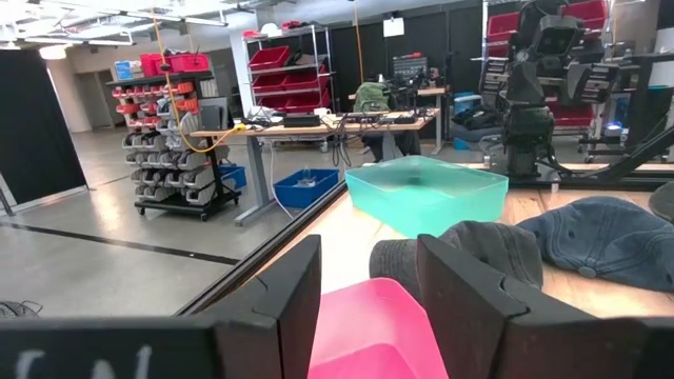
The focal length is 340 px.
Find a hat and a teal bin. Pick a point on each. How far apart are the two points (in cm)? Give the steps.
Hat: pixel (605, 240), depth ≈ 39.7 cm
Teal bin: pixel (419, 193), depth ≈ 71.9 cm
Offset in the image plane ≈ 15.4 cm
Depth offset = 71.9 - 39.7 = 32.2 cm
Total distance = √(offset in the image plane² + depth offset²) = √(15.4² + 32.2²) = 35.7 cm
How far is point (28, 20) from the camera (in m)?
4.77
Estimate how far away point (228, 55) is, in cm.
533.6
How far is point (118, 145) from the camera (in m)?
5.72
